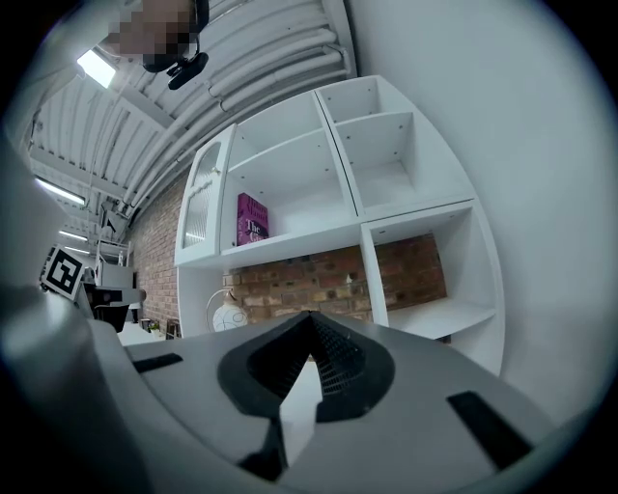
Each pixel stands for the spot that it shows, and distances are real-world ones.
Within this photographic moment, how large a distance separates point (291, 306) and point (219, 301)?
1.214 ft

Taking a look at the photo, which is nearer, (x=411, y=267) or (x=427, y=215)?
(x=427, y=215)

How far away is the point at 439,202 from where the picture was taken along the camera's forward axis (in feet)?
0.83

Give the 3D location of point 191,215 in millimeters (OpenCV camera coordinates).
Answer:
(-502, -111, 499)

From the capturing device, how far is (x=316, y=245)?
0.44 m

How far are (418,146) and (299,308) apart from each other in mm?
775

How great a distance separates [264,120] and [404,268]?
0.92m

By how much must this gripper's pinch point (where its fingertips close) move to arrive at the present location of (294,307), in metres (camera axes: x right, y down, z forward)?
(-0.078, 0.242, 0.521)

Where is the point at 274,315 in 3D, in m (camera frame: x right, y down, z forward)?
(-0.182, 0.354, 0.645)

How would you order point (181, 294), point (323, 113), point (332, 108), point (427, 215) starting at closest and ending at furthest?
point (427, 215) < point (323, 113) < point (181, 294) < point (332, 108)

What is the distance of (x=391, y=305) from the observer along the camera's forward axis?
511 mm

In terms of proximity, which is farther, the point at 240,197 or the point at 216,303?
the point at 216,303

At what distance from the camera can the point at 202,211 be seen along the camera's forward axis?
1.545ft

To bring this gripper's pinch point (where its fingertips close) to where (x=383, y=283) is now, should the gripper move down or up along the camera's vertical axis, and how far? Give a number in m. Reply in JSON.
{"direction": "down", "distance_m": 0.110}

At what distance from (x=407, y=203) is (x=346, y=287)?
41.5 centimetres

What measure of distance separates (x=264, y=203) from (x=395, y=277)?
2.220ft

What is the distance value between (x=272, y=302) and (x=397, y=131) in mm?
869

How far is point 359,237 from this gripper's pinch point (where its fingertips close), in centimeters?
35.8

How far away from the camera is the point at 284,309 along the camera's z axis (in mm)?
639

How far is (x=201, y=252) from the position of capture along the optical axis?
41.3cm

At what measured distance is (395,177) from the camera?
525 mm

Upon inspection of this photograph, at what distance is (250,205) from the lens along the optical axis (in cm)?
55.5

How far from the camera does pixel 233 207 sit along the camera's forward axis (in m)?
0.50

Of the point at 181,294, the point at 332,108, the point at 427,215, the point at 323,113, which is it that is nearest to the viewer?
the point at 427,215

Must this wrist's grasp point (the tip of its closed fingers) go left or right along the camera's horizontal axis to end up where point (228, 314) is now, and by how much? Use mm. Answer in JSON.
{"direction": "left", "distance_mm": 297}

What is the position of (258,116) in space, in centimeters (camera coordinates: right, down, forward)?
(-25.5, -59.3, 53.4)

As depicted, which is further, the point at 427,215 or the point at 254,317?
the point at 254,317
